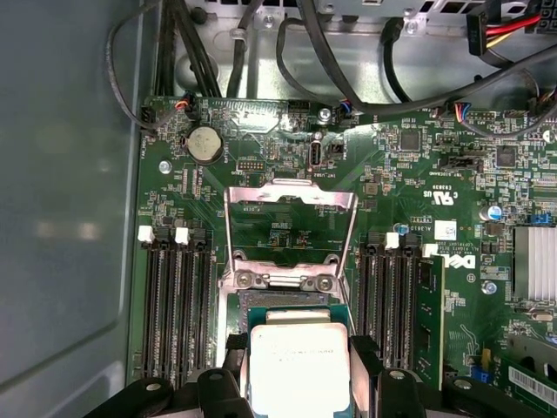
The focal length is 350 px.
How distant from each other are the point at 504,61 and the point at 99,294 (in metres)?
0.252

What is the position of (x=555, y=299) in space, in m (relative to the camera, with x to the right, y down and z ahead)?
(0.156, 0.048, 0.191)

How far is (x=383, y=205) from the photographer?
20.5 centimetres

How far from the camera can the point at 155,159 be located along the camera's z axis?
0.207 meters

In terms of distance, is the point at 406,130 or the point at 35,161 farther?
the point at 406,130

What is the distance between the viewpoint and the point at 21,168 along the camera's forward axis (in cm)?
11.8

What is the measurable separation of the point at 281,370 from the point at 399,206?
0.401 ft

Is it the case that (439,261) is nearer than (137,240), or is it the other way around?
(439,261)

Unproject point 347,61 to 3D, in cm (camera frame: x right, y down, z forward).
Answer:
(4.5, -9.9, 22.3)

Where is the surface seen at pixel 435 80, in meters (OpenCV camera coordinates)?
(0.102, -0.086, 0.222)

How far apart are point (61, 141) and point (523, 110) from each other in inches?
9.77

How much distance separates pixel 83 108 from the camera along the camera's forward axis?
0.503 feet

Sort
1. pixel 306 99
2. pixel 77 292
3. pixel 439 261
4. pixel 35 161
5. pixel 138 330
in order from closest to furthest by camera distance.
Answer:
pixel 35 161 < pixel 77 292 < pixel 439 261 < pixel 138 330 < pixel 306 99

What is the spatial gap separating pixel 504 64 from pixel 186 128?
0.611 feet

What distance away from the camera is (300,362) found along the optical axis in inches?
5.03

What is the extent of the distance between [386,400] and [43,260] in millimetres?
129

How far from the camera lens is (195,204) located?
0.675ft

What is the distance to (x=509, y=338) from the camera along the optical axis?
178 mm

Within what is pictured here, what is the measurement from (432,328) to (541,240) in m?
0.083

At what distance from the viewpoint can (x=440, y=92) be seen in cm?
22.2

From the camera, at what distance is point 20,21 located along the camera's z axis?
0.377 feet

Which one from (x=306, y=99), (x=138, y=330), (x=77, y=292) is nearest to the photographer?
(x=77, y=292)

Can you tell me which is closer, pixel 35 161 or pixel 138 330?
pixel 35 161
